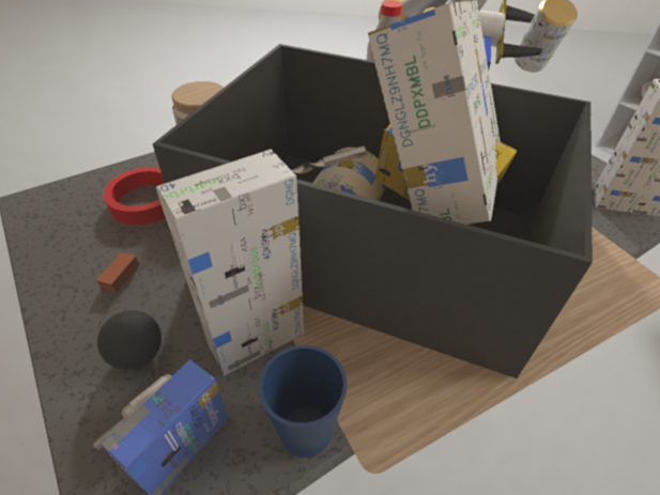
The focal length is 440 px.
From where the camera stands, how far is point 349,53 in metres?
2.538

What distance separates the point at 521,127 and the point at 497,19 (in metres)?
0.394

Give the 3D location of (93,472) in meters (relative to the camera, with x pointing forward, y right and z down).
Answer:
(0.372, -0.198, 0.188)

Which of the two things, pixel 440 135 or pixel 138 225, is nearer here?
pixel 440 135

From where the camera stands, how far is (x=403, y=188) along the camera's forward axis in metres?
0.523

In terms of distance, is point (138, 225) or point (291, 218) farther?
point (138, 225)

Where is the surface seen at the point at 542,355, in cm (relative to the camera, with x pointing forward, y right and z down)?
(45.5, 21.9, 11.1)

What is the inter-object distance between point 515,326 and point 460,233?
0.111m

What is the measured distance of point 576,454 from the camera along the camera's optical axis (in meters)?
1.002

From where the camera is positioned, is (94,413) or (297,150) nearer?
(94,413)

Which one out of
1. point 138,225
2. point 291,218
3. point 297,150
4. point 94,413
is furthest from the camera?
point 297,150

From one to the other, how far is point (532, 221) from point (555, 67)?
2313 millimetres

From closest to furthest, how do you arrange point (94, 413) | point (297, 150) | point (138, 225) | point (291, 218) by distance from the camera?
point (291, 218) < point (94, 413) < point (138, 225) < point (297, 150)

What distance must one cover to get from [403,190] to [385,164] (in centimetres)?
3.9

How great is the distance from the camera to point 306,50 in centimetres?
56.8

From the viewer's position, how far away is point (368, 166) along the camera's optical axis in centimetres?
54.7

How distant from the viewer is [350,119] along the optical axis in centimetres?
61.0

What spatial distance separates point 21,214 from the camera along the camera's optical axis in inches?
23.43

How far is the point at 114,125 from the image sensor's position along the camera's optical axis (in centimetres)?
195.7

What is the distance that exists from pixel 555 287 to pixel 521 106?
0.858 ft

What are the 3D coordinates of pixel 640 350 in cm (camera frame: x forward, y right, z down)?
(119.7, 84.2, 27.9)

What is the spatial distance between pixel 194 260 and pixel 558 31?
2.545ft

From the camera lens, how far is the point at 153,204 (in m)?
0.576
